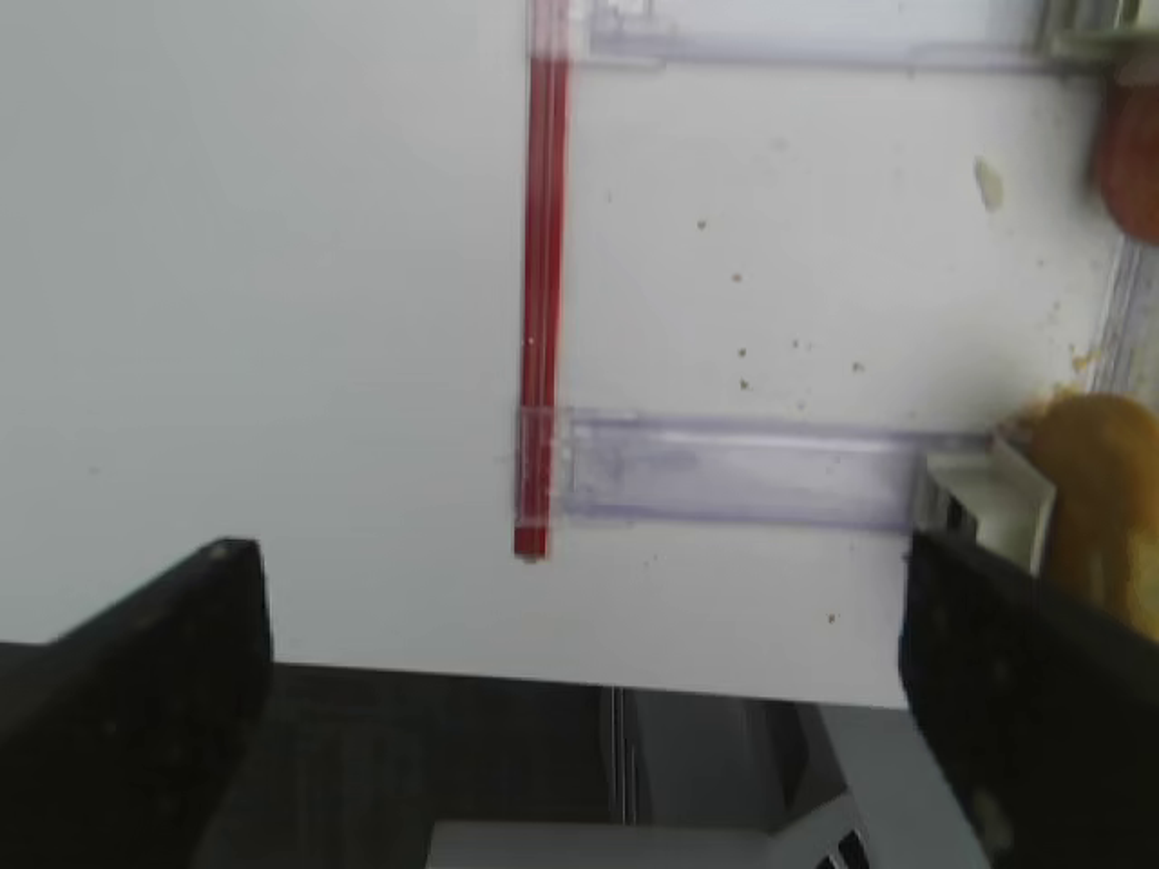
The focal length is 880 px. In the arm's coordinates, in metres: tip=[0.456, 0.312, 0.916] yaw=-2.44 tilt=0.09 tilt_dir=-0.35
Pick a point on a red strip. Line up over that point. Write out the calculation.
Red strip: pixel (549, 71)
Where the gripper would land: (602, 340)
Offset right in the picture ≈ -0.015 m
Offset up in the picture ≈ 0.075 m
Picture right, in the arm's axes = (cos(yaw), sin(yaw)) = (cos(-2.44), sin(-2.44)) = (-0.764, -0.645)
Picture up, in the arm's axes = (-sin(yaw), cos(yaw)) = (0.645, -0.764)
Move = offset right × picture right + offset up × picture up = -0.015 × (-0.764, -0.645) + 0.075 × (0.645, -0.764) = (0.060, -0.048) m
Target = tip + move = (0.456, 0.312) + (0.060, -0.048) = (0.516, 0.264) m
Length of the move = √(0.060² + (-0.048)²) = 0.077 m
Lined up already (within 0.02 m)? 0.077 ≥ 0.02, so no
